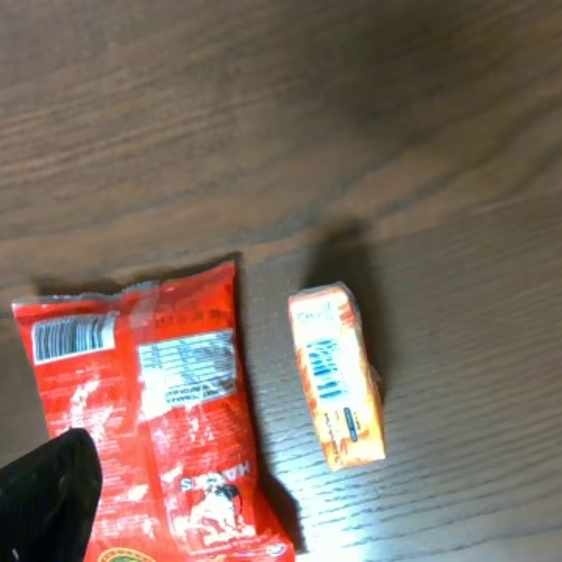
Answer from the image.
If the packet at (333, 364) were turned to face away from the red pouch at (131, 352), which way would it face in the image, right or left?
right
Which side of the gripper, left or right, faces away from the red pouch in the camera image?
right
